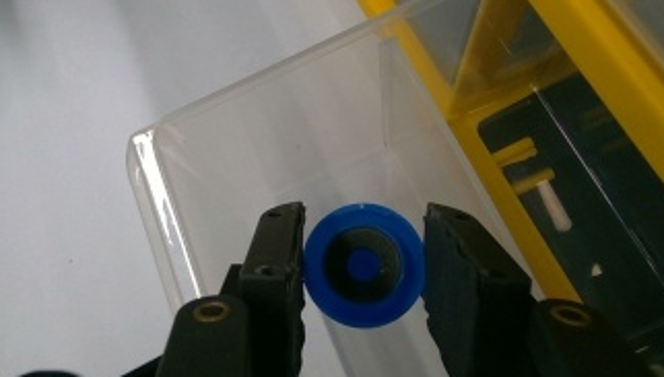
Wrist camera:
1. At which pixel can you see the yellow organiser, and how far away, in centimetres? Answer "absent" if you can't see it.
(603, 52), 10 cm
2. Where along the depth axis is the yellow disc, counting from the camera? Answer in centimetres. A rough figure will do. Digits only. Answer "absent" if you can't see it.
absent
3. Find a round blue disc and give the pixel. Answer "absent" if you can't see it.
(363, 264)
